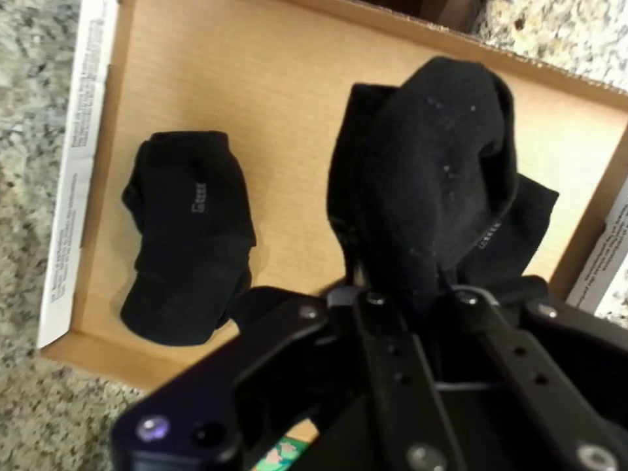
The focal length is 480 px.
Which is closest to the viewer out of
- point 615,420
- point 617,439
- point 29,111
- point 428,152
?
point 617,439

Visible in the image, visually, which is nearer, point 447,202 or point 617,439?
point 617,439

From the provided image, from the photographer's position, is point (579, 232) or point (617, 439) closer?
point (617, 439)

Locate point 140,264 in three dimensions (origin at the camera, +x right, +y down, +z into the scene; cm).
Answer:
(-13.6, 2.3, 37.6)

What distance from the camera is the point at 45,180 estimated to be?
0.389 m

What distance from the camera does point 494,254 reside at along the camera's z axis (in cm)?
35.0

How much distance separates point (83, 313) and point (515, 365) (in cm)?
40.6

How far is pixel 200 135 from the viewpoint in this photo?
34.6 centimetres

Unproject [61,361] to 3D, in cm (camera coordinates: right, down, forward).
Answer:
(-21.3, 10.6, 40.3)

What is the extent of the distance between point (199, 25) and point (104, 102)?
0.309ft

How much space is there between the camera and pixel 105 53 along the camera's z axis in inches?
13.73

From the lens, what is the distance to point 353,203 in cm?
14.1

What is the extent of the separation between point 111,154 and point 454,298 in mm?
324

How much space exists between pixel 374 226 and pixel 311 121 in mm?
240

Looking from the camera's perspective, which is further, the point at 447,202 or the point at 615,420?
the point at 447,202

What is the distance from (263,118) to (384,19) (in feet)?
0.359

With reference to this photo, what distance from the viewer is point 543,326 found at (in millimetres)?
119

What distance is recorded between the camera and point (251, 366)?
0.101m

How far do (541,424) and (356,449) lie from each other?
0.099 feet

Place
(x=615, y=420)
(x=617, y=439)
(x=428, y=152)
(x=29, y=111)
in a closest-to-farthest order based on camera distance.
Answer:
1. (x=617, y=439)
2. (x=615, y=420)
3. (x=428, y=152)
4. (x=29, y=111)

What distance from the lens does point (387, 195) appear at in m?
0.132

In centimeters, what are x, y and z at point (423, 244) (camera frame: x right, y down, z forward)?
(3.0, 0.2, 13.3)

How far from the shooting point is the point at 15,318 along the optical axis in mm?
429
